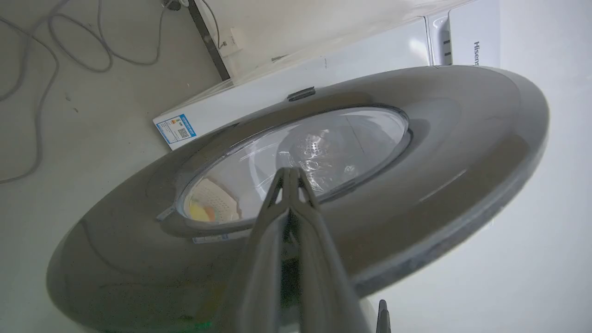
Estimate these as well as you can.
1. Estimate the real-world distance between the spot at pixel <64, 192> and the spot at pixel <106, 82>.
29.5 cm
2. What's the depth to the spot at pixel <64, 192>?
44.9 cm
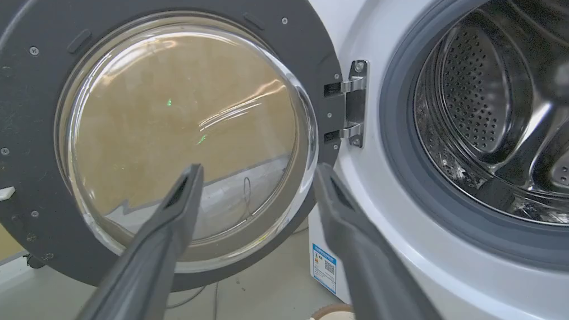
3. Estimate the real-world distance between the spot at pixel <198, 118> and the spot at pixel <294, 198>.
15.5 cm
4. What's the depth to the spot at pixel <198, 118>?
31.2 cm
